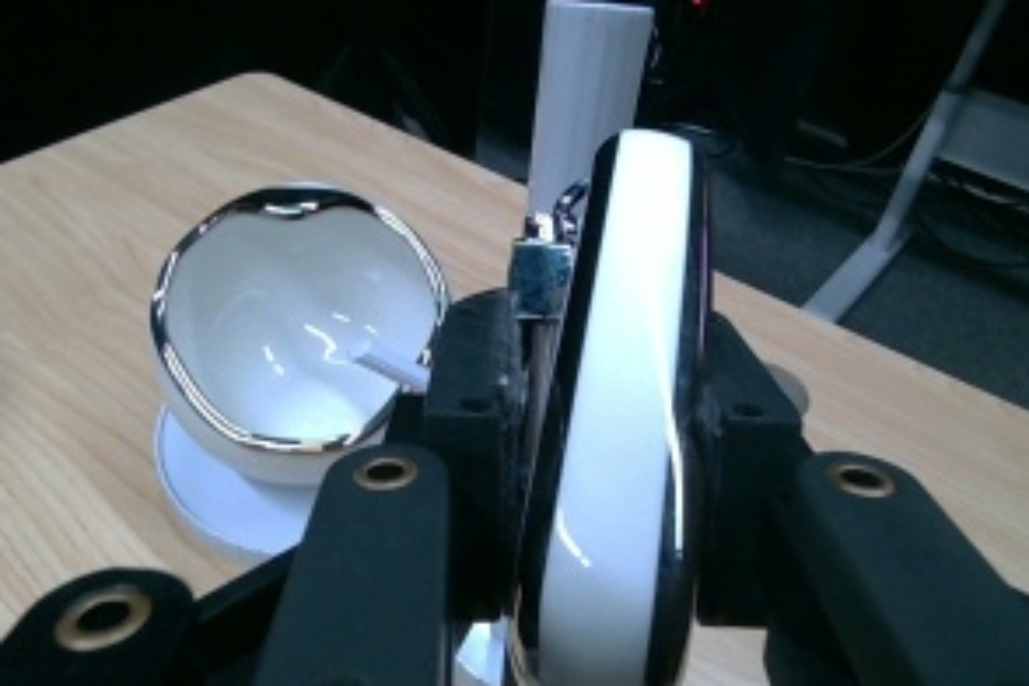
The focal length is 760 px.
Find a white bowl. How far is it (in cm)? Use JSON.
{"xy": [299, 281], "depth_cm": 37.0}
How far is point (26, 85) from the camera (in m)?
1.11
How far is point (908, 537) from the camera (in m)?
0.06
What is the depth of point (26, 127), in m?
1.13
